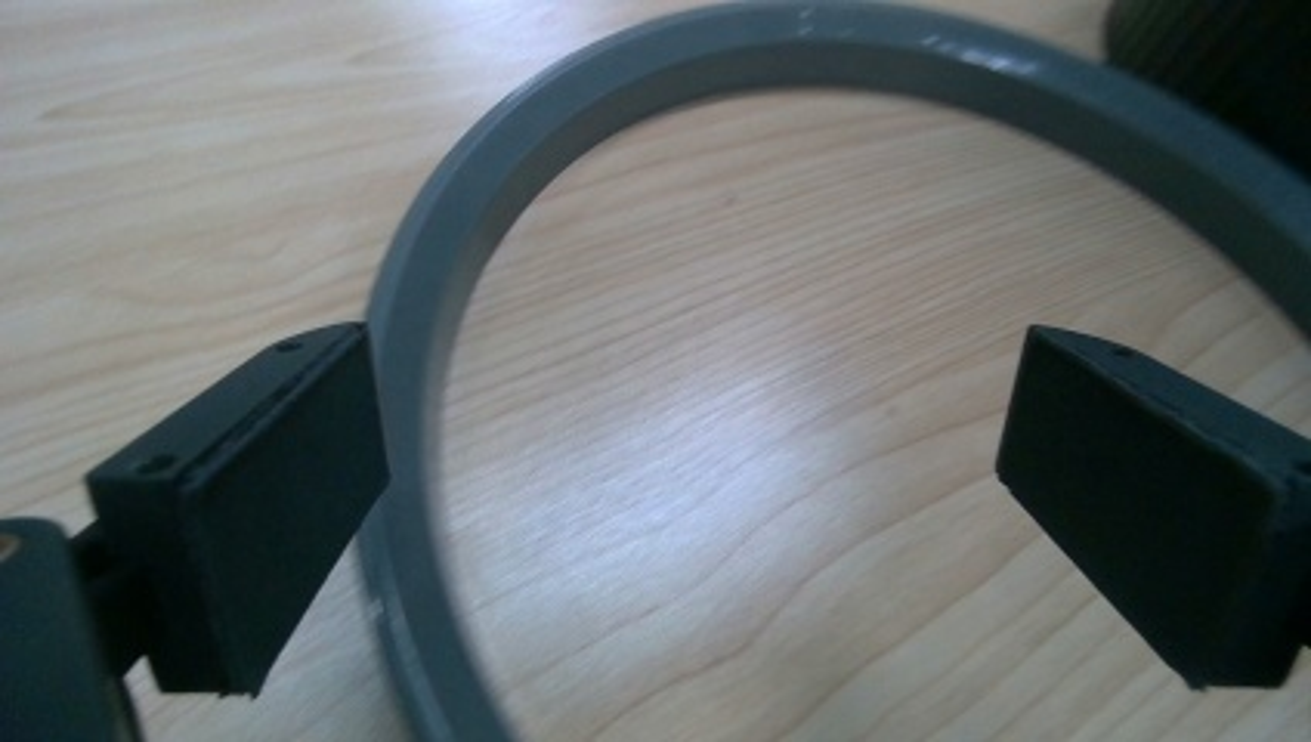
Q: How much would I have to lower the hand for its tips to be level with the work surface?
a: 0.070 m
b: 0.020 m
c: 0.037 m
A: c
